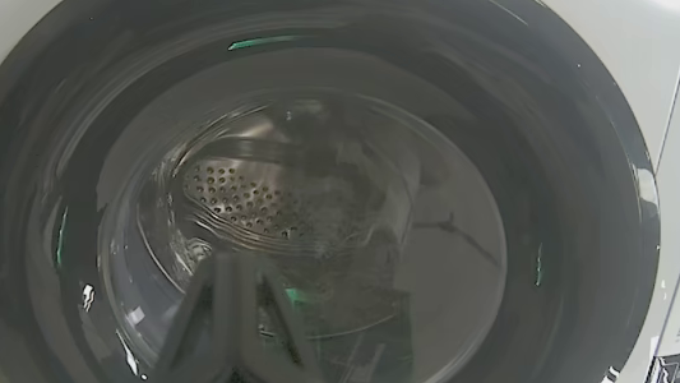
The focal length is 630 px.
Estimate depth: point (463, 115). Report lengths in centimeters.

40.4 cm

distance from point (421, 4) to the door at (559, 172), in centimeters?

13.8 cm

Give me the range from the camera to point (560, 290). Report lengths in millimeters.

445 mm

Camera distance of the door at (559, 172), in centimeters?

40.6 cm

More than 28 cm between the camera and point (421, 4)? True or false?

True

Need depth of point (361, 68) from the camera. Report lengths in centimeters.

39.0 cm

